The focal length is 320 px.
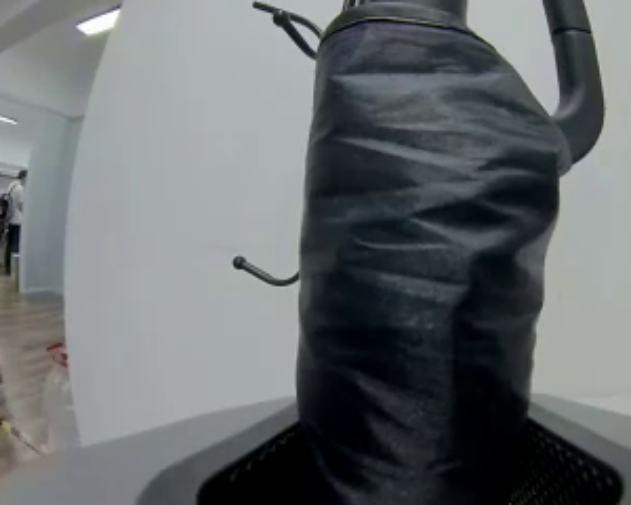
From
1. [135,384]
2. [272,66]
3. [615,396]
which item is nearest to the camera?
[615,396]

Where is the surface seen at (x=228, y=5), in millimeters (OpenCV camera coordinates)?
(-335, -796, 910)

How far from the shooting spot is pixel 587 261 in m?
0.58

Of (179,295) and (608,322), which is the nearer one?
(608,322)

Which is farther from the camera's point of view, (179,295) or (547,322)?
(179,295)

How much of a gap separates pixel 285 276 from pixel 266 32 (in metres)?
0.72

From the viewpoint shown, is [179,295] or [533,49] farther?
[179,295]

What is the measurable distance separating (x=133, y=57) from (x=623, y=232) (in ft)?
5.45

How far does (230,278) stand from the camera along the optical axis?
88.2cm

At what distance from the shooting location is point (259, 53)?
862mm

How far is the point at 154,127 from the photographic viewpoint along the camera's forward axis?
0.98 metres

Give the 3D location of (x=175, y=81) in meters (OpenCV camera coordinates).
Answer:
(-0.476, -0.535, 0.962)

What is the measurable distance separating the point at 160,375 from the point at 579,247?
4.054ft

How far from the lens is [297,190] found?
81.6 cm

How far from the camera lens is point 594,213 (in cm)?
57.0

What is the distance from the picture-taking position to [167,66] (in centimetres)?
97.9

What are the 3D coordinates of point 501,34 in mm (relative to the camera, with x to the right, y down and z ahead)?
(463, -593, 636)

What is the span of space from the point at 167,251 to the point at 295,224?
1.372 ft

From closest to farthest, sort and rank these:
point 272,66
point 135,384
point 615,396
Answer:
1. point 615,396
2. point 272,66
3. point 135,384

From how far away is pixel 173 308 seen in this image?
3.113ft

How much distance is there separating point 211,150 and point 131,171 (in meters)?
0.33

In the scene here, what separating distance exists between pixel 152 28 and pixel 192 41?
245mm

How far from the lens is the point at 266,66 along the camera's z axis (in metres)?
0.85
